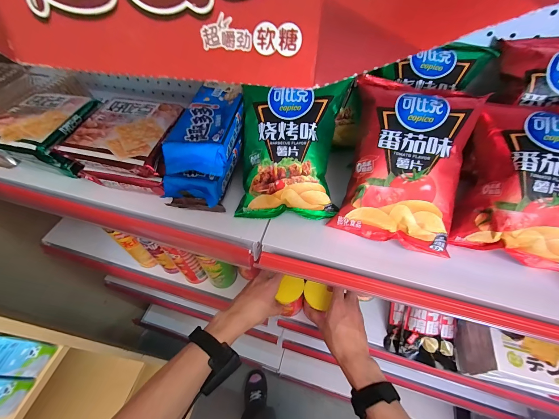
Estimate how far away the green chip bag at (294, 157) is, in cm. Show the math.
Edge pixels: (308, 88), (309, 218)
True span ≈ 16.5 cm
Span in the image = √((309 - 308)² + (218 - 88)²) = 130 px
Focal length ≈ 260 px
Depth = focal length · true span / span in the image = 260 · 16.5 / 130 = 33.0 cm
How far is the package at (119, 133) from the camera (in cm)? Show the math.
Edge pixels: (56, 146), (158, 175)
True span ≈ 15.0 cm
Span in the image = √((158 - 56)² + (175 - 146)²) = 106 px
Depth = focal length · true span / span in the image = 260 · 15.0 / 106 = 36.8 cm
